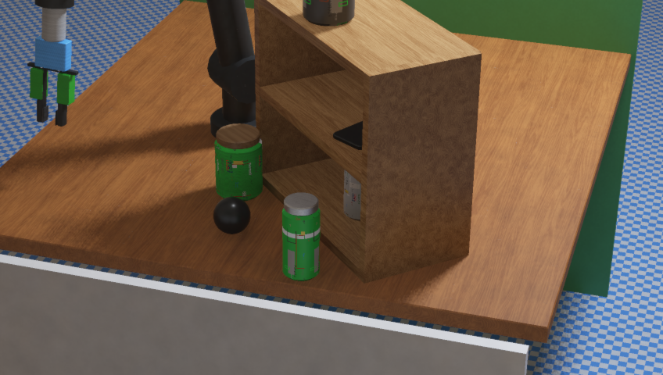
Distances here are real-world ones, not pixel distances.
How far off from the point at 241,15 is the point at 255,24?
0.586 feet

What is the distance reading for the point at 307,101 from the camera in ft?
8.290

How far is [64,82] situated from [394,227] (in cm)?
66.9

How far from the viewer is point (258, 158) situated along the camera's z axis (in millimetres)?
2579

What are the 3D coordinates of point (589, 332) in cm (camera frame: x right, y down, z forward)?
(59.9, 33.7, 338.4)

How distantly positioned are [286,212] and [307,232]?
0.047 m

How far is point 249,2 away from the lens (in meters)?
3.439

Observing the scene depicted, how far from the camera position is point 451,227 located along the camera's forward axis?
7.877 ft

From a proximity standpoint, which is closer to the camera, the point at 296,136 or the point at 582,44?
the point at 296,136

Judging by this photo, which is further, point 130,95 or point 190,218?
point 130,95

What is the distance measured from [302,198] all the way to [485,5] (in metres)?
1.108

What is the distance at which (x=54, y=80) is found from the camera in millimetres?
4621

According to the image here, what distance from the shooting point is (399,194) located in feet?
7.605

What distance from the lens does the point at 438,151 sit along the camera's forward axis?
2317mm

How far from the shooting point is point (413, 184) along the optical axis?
232.3cm

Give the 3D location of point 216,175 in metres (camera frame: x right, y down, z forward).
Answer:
(-0.204, -0.022, 2.599)

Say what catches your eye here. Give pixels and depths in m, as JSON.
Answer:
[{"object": "jar", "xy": [301, 237], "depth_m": 2.321}]

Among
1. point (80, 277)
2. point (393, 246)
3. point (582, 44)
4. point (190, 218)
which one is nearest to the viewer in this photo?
point (80, 277)
